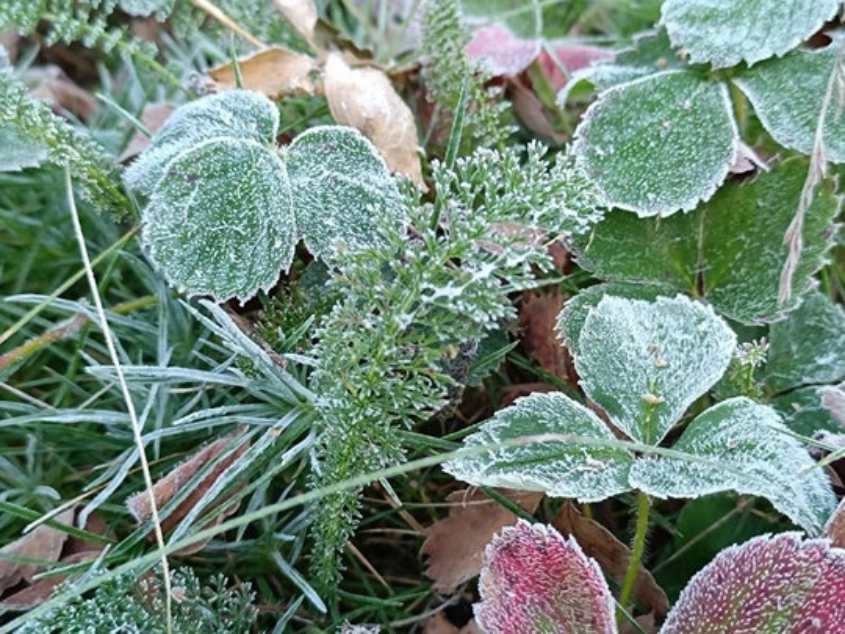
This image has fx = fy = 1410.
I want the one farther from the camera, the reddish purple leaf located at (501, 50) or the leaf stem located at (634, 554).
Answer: reddish purple leaf
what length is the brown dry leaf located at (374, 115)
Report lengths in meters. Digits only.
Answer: 0.043
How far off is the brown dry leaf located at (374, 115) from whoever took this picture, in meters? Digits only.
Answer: 0.359
